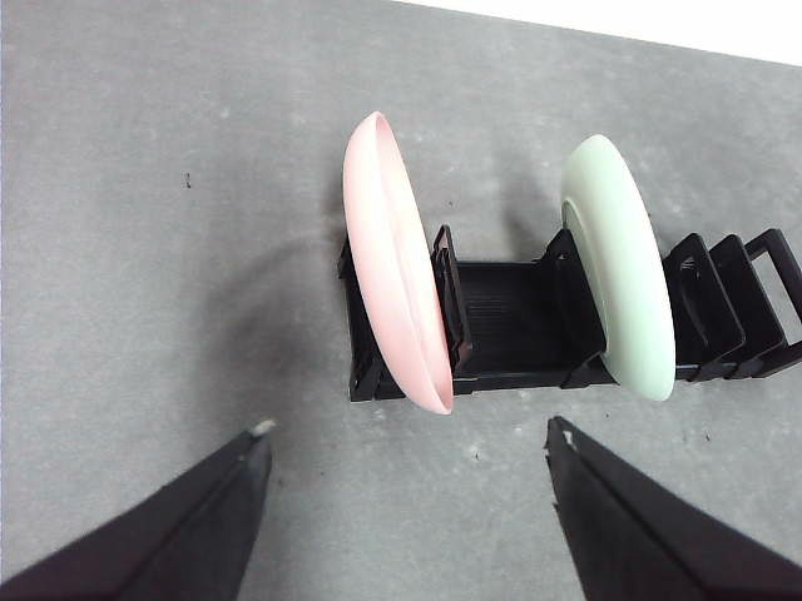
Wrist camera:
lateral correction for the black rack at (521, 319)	95 millimeters right.
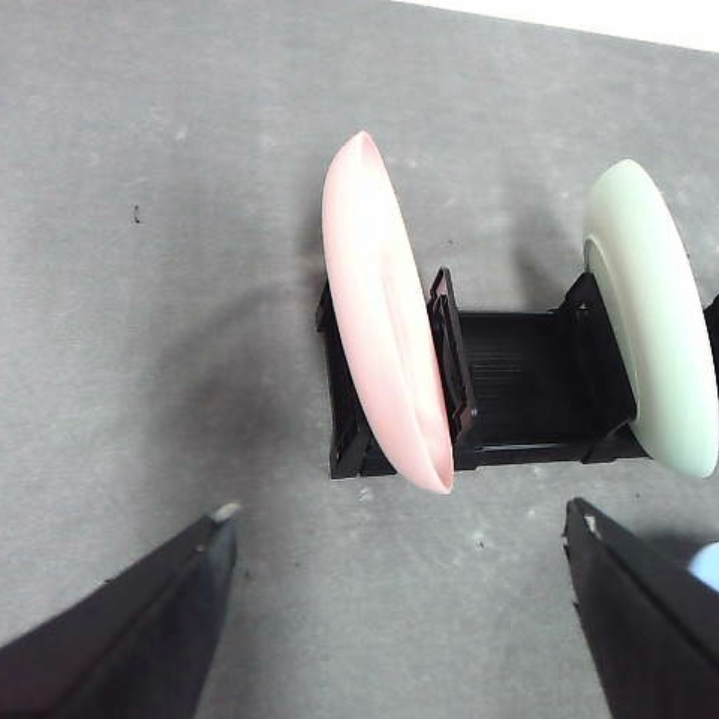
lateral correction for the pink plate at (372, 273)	14 millimeters left.
